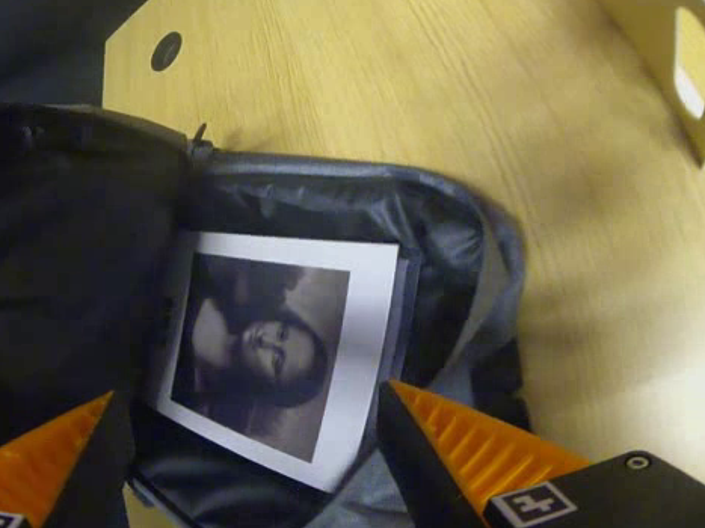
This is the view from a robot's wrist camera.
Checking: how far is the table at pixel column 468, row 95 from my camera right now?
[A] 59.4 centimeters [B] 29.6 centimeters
B
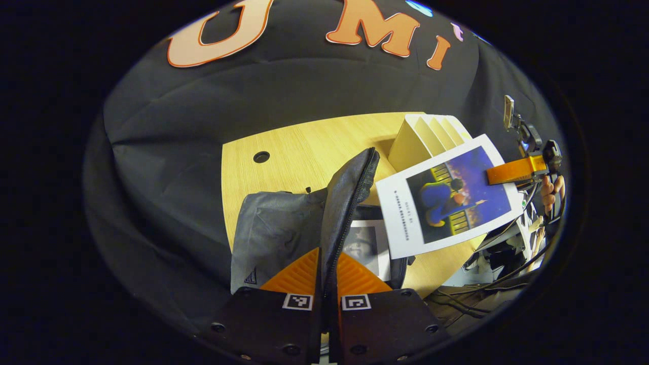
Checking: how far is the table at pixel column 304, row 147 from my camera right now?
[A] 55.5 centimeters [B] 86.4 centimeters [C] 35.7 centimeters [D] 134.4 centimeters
A
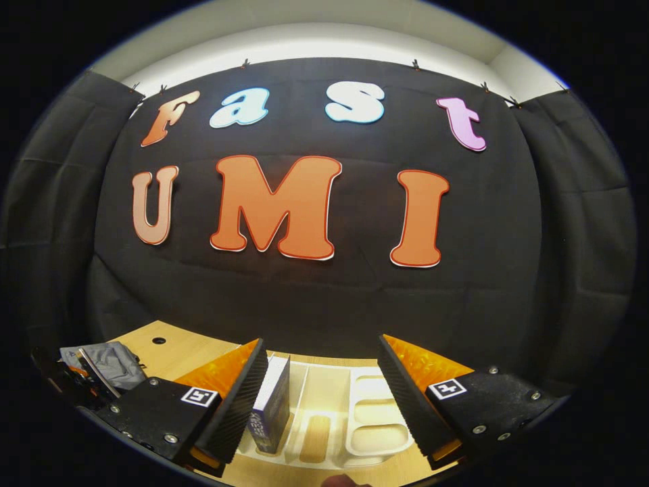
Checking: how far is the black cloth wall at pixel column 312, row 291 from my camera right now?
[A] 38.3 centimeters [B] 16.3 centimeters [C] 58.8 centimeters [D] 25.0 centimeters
C
